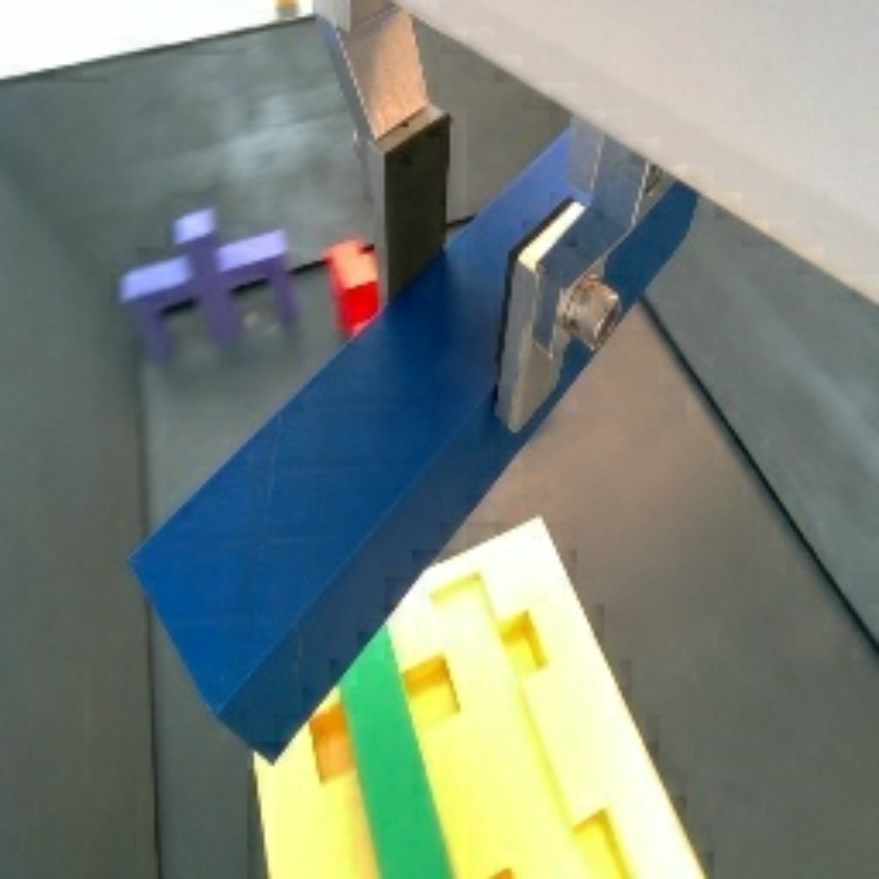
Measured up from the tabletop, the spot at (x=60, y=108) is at 0.143 metres.
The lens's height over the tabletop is 0.407 metres.
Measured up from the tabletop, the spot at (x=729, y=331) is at 0.023 metres.
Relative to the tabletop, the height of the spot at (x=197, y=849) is 0.000 metres.
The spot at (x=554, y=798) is 0.048 metres above the tabletop.
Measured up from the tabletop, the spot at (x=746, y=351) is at 0.028 metres.
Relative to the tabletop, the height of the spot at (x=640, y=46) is 0.380 metres.
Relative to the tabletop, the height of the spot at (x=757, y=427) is 0.016 metres.
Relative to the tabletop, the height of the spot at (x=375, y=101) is 0.337 metres.
